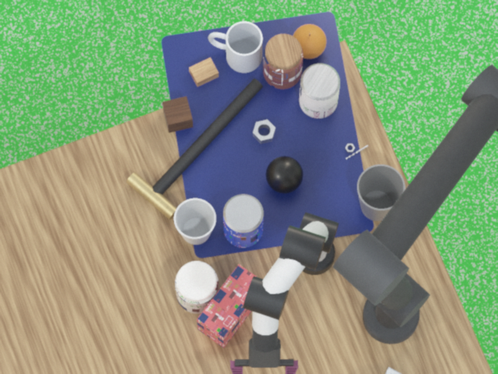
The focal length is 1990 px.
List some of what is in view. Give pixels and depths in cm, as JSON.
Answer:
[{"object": "jar", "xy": [196, 286], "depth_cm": 362.8}, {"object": "cube", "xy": [177, 114], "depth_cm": 377.8}]

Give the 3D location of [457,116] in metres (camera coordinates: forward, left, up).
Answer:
(4.508, -0.472, 0.159)

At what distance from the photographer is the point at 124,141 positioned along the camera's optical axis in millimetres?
3815

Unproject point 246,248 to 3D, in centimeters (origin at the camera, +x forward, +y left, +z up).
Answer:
(375.0, 0.5, -11.6)

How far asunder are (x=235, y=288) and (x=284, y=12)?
111.0cm

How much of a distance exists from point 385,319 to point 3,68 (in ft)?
4.350

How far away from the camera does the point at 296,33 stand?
382.6 centimetres

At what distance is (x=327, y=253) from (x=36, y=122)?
1041mm

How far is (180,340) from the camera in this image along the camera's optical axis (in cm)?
369.9

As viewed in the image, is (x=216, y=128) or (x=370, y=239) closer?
(x=370, y=239)

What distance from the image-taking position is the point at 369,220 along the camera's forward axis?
3.768 m

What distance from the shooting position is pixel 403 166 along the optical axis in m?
4.473

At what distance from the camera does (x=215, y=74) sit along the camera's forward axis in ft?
12.568

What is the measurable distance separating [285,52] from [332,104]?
0.440ft

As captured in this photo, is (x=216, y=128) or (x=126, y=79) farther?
(x=126, y=79)

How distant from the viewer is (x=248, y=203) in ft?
12.013

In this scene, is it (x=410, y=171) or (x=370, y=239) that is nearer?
(x=370, y=239)

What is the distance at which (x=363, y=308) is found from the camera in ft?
12.094
